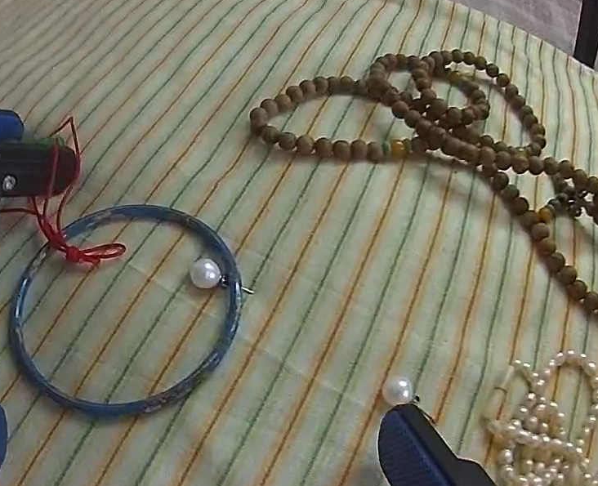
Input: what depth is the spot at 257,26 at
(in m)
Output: roughly 0.226 m
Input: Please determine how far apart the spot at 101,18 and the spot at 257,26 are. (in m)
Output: roughly 0.080 m
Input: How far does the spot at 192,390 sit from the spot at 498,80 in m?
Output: roughly 0.193 m
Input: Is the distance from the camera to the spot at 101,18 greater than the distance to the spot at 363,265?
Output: yes
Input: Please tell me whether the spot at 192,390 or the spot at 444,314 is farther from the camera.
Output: the spot at 444,314
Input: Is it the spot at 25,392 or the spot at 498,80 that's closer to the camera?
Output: the spot at 25,392
